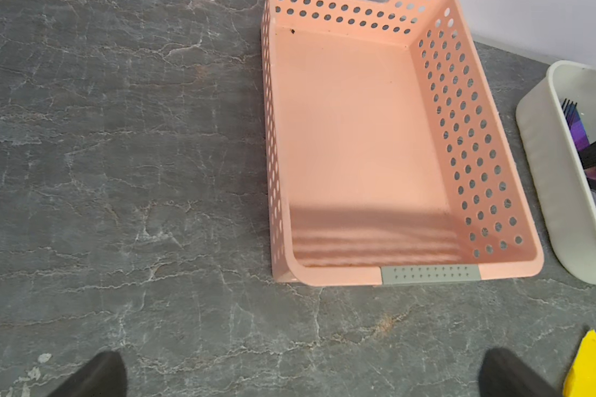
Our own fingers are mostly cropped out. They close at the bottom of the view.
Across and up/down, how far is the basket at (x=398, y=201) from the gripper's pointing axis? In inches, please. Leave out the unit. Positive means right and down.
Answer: [+4.2, +4.2]
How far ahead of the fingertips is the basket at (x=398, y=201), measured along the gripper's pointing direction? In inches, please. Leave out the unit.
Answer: 9.8
